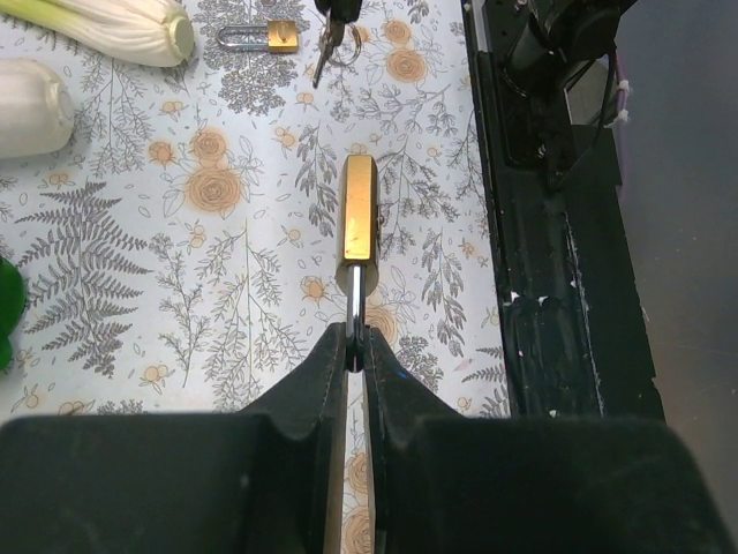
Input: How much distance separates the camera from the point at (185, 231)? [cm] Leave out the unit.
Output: 35.8
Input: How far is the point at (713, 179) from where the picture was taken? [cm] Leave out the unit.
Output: 44.5
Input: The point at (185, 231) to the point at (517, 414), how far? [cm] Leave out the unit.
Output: 29.9
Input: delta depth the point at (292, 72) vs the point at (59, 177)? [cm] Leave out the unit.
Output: 5.8
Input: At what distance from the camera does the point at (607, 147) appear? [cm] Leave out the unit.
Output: 43.7
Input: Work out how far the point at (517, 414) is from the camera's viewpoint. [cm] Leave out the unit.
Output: 35.3
